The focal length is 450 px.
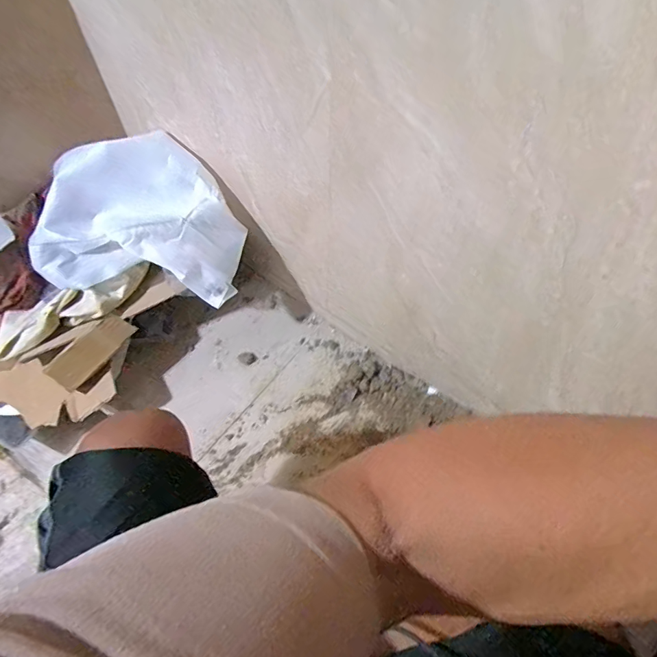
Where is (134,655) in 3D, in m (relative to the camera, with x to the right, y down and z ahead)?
(-0.058, 0.098, 0.133)

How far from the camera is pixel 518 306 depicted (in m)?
0.58

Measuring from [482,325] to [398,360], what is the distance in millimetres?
247

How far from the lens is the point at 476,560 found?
0.18 metres

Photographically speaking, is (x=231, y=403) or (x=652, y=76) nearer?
(x=652, y=76)

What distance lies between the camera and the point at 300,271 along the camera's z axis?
0.92 metres

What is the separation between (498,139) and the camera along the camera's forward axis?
445 millimetres

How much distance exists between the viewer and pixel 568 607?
180mm

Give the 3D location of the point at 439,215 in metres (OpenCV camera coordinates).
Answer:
(0.140, -0.143, 0.563)

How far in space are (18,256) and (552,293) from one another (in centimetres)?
82.5

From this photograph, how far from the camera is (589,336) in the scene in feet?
1.75

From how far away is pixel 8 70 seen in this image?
1.435ft

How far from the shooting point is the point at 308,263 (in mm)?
889

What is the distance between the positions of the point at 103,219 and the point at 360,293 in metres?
0.46

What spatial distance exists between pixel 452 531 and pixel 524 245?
0.42m

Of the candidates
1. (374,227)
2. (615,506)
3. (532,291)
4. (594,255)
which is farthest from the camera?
(374,227)

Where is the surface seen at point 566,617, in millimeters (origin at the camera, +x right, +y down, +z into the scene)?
(98, 119, 184)

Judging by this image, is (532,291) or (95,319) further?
(95,319)

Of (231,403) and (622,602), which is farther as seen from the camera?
(231,403)

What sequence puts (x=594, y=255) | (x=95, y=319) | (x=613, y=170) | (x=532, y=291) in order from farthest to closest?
1. (x=95, y=319)
2. (x=532, y=291)
3. (x=594, y=255)
4. (x=613, y=170)

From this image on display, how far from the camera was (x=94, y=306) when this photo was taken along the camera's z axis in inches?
32.42

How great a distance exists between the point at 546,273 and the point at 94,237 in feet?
2.25

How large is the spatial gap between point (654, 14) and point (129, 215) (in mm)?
705
